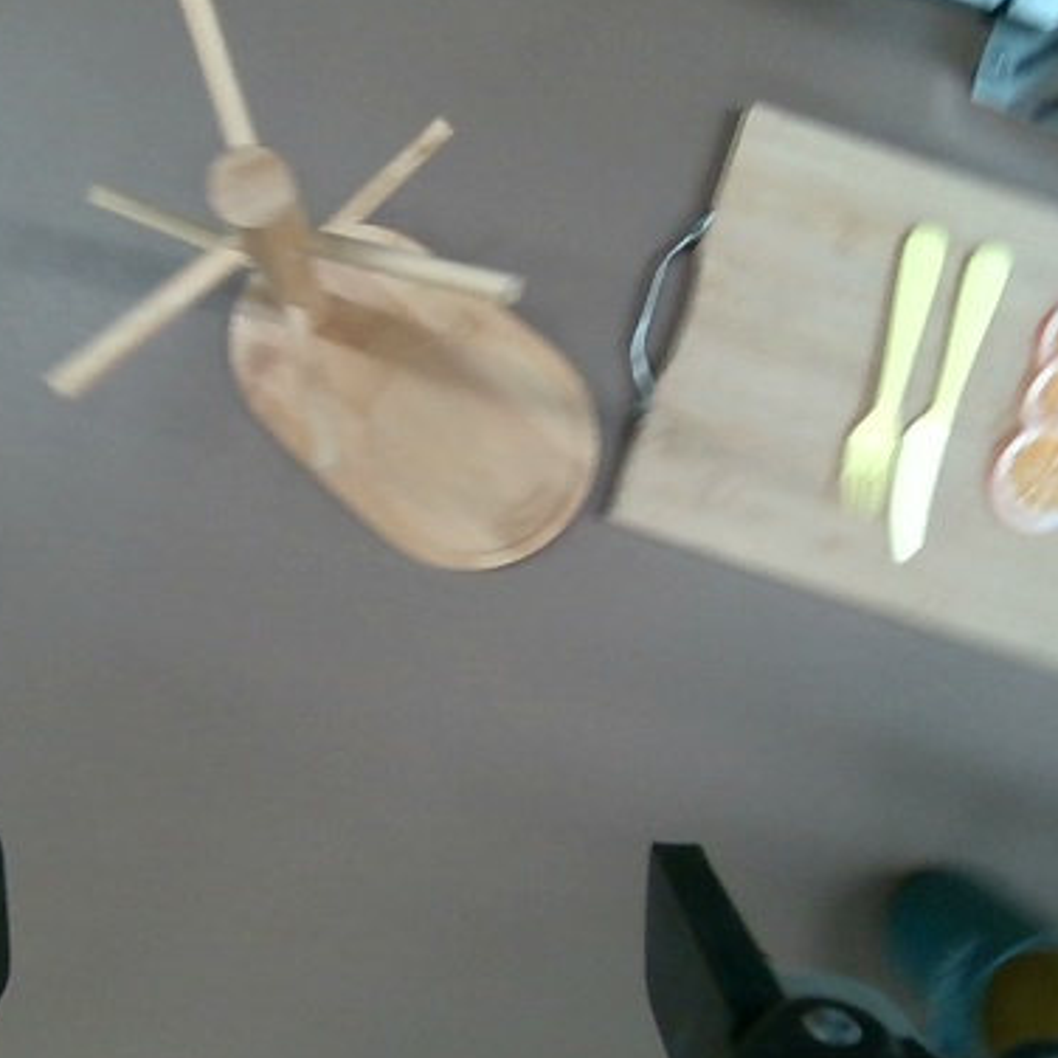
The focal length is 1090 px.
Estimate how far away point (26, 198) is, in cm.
59.9
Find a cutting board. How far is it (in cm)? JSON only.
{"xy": [769, 375], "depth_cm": 59.3}
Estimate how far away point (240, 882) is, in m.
0.62
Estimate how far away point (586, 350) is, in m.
0.61
